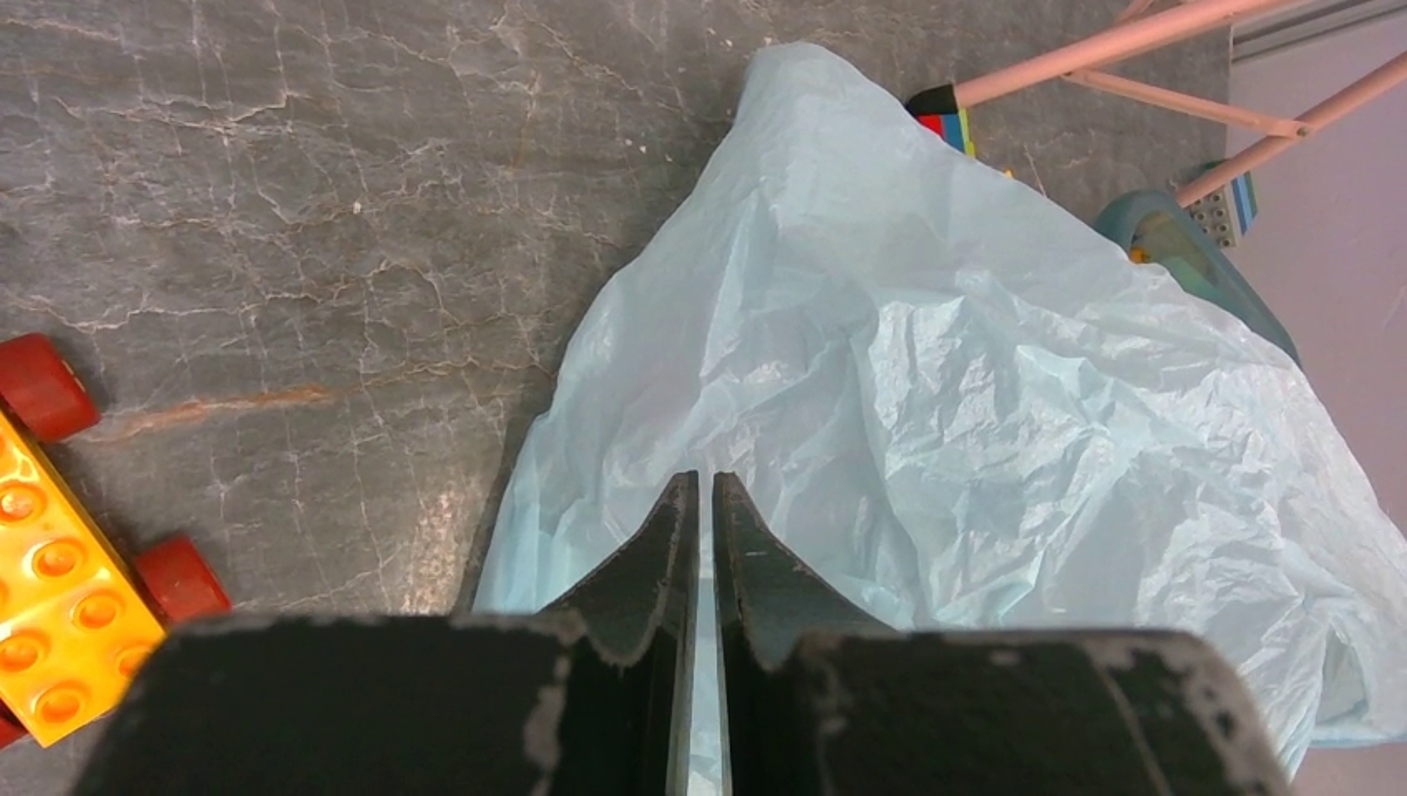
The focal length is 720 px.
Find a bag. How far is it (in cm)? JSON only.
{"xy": [929, 382], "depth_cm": 21.4}
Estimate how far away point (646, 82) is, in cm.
31.1
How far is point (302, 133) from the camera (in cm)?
23.1
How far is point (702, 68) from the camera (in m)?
0.329
